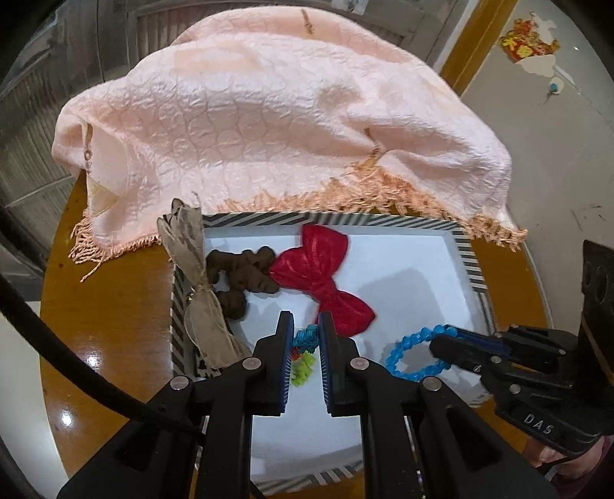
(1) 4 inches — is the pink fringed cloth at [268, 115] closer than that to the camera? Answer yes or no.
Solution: No
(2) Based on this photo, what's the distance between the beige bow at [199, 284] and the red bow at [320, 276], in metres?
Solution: roughly 0.10 metres
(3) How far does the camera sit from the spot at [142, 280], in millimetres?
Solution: I'd estimate 184 millimetres.
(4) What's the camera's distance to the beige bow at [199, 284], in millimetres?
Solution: 152 millimetres, roughly.
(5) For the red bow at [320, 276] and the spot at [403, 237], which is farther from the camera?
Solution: The spot at [403, 237], I'd say.
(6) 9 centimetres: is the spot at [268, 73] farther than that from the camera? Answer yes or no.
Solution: Yes
